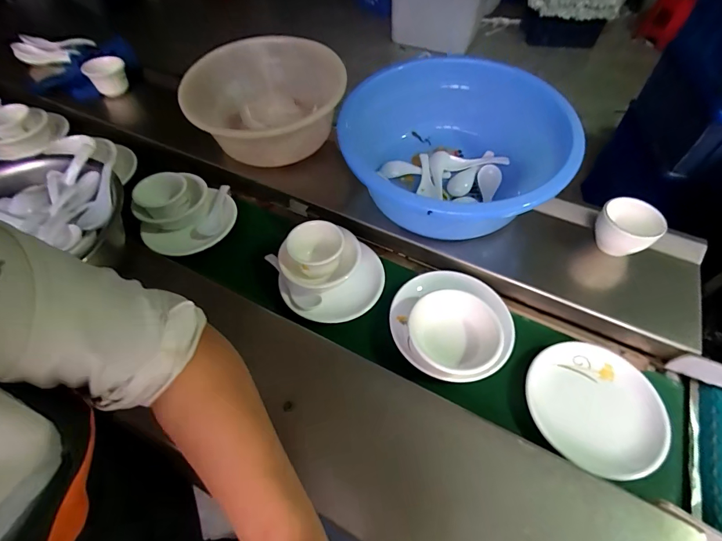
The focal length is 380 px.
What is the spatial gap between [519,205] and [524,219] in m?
0.13

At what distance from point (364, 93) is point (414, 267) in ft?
0.94

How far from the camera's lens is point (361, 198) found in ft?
1.88

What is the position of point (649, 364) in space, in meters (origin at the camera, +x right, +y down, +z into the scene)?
(0.378, 0.123, 0.493)

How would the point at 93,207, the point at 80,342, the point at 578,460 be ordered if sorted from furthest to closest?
1. the point at 93,207
2. the point at 578,460
3. the point at 80,342

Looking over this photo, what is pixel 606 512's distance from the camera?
1.161 ft

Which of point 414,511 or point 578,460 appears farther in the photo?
point 578,460

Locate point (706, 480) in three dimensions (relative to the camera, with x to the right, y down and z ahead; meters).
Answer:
(0.379, 0.231, 0.412)

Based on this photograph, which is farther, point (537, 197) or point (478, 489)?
point (537, 197)

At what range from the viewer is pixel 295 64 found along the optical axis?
0.68 metres

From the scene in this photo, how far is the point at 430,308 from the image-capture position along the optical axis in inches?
18.70

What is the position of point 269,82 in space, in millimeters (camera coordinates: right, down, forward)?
(-174, -355, 712)

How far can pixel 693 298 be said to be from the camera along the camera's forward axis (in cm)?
53.7

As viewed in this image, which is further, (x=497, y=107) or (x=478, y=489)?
(x=497, y=107)

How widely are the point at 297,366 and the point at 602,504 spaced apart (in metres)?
0.33

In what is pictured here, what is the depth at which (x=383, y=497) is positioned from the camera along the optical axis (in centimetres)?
35.6

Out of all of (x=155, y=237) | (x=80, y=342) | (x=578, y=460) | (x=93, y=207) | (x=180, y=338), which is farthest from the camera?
(x=155, y=237)

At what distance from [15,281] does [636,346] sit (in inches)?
24.58

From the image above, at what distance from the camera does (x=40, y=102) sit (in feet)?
2.50

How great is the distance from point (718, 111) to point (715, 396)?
46.20 inches

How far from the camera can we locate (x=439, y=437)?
1.270 ft

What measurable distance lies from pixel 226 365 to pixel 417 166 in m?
0.45

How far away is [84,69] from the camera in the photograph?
76.0cm
